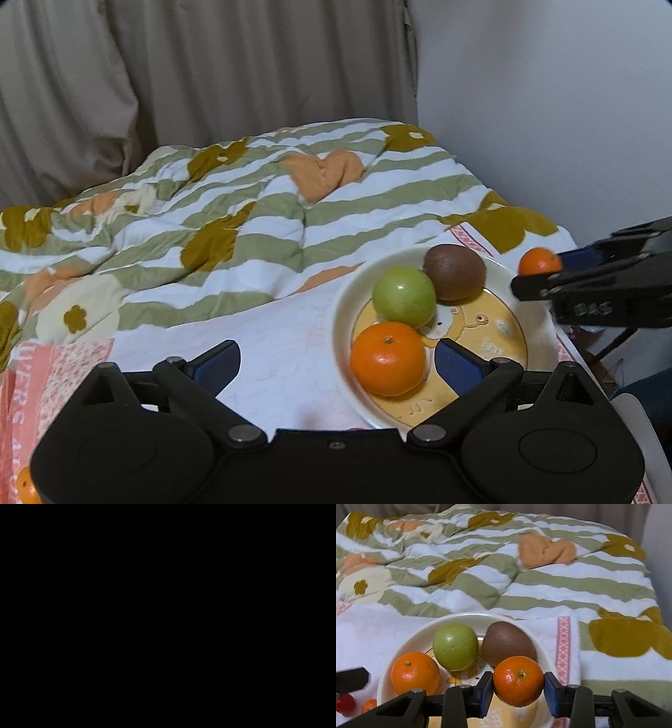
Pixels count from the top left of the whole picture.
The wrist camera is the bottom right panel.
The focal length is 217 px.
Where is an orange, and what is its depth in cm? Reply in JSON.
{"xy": [518, 681], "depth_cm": 12.4}
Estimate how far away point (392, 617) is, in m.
0.34
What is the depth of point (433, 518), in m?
1.03
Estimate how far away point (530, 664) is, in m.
0.13
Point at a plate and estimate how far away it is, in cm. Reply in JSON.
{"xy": [422, 635], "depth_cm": 26.2}
